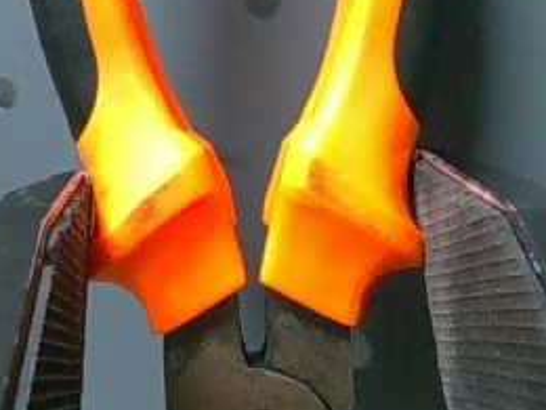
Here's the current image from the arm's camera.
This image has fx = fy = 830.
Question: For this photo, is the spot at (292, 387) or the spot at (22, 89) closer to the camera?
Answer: That would be the spot at (292, 387).

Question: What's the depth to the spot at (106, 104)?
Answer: I'd estimate 9.1 cm.

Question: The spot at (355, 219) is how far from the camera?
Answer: About 9.4 cm from the camera.

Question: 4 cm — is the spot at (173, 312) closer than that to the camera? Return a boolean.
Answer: False

